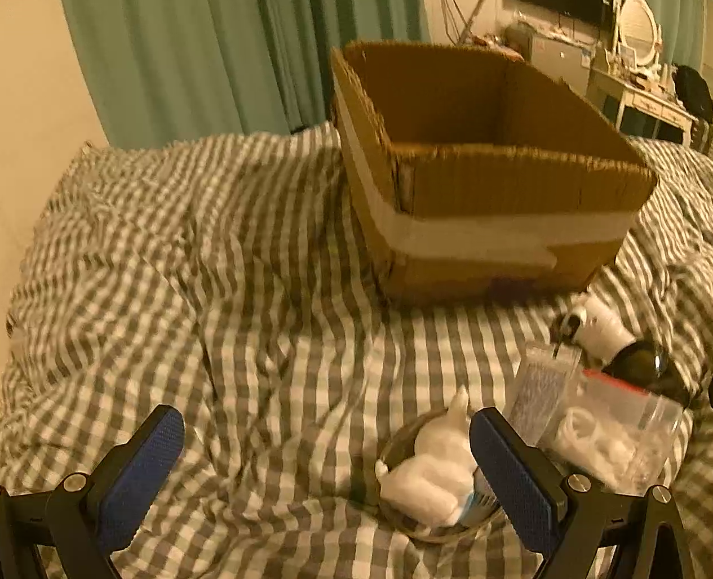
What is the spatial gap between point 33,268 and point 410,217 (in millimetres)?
421

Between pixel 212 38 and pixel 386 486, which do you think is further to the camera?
pixel 212 38

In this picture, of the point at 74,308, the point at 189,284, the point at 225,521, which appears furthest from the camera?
the point at 189,284

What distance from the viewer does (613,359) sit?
224 millimetres

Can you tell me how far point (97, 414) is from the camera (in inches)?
6.83

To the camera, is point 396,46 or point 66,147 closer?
point 396,46

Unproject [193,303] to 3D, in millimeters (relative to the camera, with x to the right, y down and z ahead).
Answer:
(-148, 12, 291)

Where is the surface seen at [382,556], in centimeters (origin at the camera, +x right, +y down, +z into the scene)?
(1.6, 12.9, 13.3)

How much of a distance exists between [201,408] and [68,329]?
135 millimetres

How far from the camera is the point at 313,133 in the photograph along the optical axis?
51.5 centimetres

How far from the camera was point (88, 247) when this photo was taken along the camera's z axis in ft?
0.92

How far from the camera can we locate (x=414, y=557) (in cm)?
13.0

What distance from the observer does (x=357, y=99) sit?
233mm

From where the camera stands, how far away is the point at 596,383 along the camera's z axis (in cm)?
16.7

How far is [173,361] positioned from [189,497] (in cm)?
9.9

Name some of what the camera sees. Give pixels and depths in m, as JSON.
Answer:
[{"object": "open cardboard box", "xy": [497, 173], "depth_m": 0.173}, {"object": "red label", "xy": [614, 381], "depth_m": 0.160}, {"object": "grey tube", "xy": [543, 393], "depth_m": 0.140}]

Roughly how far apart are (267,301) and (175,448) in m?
0.20

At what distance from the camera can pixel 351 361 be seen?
0.23m
